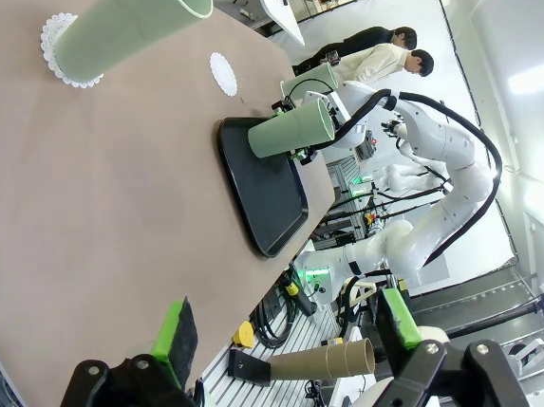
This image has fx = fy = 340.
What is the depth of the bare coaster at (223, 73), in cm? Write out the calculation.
Physical size ≈ 10.6 cm
Edges: (212, 52), (234, 96)
Size in the image = √((234 - 212)² + (96 - 52)²) = 49 px
Depth = focal length · physical size / size in the image = 340 · 10.6 / 49 = 73.6 cm
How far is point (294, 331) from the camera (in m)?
0.950
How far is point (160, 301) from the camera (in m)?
0.334
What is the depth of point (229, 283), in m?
0.475
